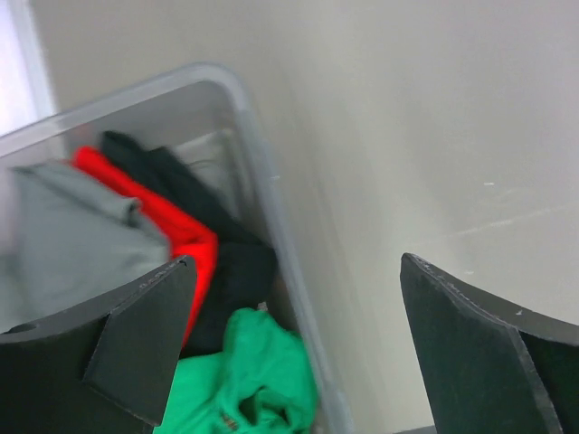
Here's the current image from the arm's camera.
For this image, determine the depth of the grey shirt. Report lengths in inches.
About 11.6 inches.
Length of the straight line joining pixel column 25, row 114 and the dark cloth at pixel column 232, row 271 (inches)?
About 14.3 inches.
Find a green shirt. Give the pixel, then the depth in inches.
column 258, row 376, 11.5 inches
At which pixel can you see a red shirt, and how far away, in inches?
column 177, row 231, 11.6 inches
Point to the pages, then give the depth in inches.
Not in the image.
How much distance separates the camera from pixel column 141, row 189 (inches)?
About 12.6 inches.
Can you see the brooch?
No.
